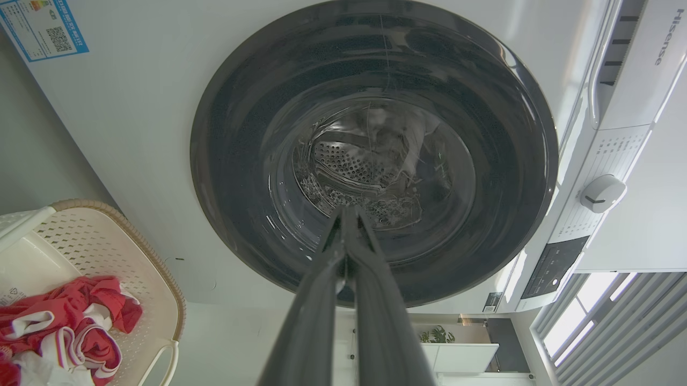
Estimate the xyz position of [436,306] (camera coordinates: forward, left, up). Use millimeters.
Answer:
(524, -185, -206)

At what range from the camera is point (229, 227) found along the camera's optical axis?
0.430m

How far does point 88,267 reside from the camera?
1.316 feet

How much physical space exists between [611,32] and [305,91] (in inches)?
13.63

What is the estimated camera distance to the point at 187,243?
497mm

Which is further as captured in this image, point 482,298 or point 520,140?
point 482,298

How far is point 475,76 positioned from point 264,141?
0.269m

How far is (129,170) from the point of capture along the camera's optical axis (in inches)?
16.44

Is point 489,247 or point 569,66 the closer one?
point 569,66

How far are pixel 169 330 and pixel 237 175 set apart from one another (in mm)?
295

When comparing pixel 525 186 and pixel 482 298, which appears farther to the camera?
pixel 482 298

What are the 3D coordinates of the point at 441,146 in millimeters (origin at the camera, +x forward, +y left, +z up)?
(359, -135, 80)

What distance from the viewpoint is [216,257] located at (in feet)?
1.666

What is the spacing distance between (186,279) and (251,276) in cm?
16.3

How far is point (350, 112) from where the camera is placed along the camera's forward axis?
352mm

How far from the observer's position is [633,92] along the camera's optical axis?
0.303m

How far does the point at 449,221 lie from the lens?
0.423m
